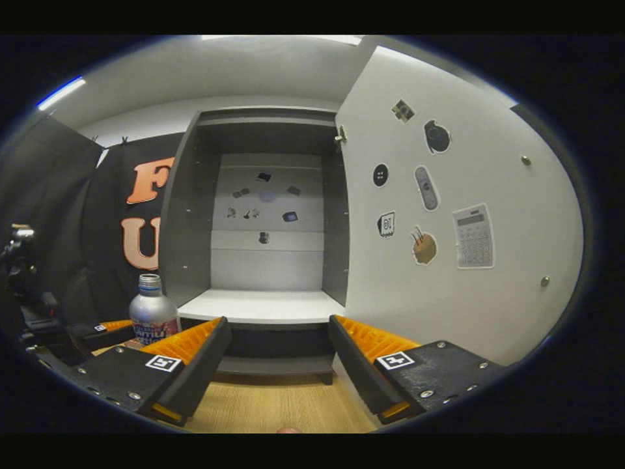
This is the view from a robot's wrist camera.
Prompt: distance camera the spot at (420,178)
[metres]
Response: It's about 0.197 metres away.

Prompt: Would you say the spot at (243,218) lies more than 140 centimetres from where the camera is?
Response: no

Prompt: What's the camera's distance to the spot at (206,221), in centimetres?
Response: Close to 56.7 centimetres.

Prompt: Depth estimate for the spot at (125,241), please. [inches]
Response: It's about 26.6 inches away.

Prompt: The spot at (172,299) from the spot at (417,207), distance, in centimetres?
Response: 48.0 centimetres

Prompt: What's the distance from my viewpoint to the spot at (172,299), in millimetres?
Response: The spot at (172,299) sits about 350 millimetres away.

